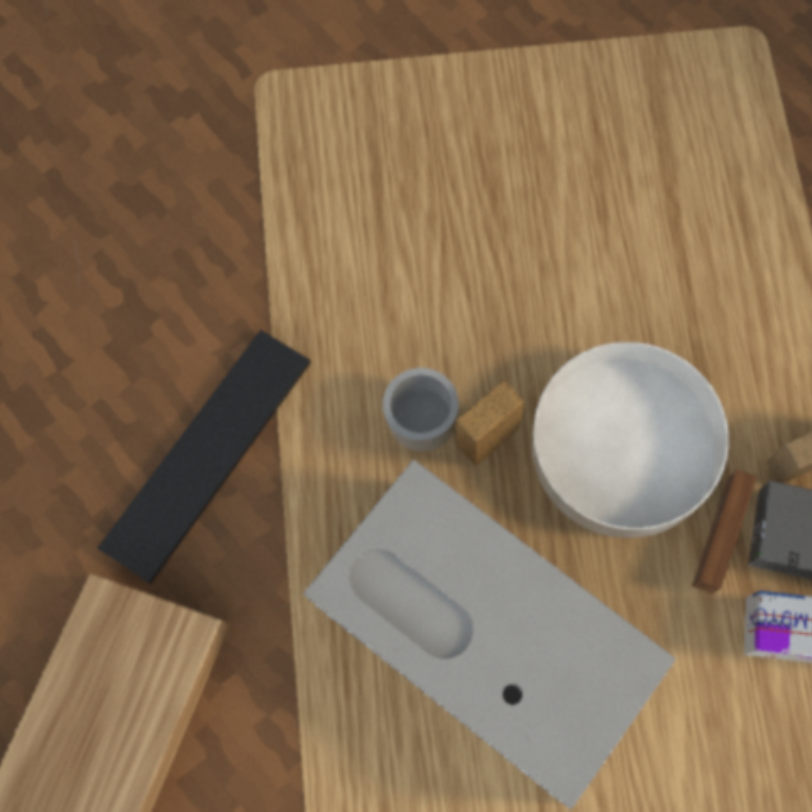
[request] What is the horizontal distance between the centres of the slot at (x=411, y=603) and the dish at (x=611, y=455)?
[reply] 14 cm
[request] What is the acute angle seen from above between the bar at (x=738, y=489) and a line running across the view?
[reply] 67 deg
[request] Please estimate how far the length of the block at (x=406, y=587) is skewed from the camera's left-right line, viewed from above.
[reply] 39 deg
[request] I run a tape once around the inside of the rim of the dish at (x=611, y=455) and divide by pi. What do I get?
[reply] 10 cm
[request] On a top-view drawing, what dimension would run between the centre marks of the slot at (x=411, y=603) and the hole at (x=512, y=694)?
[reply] 6 cm
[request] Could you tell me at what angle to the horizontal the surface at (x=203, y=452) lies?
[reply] 0 deg
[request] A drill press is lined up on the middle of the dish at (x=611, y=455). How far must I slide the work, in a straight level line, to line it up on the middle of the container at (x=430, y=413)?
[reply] 11 cm
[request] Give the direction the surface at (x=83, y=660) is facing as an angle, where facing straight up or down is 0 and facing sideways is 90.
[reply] 0 deg
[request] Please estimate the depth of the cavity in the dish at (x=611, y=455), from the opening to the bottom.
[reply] 2 cm
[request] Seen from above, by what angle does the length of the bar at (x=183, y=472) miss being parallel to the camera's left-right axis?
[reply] 57 deg
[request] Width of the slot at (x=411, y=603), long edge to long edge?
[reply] 3 cm
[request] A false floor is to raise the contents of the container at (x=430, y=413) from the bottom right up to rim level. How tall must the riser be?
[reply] 2 cm
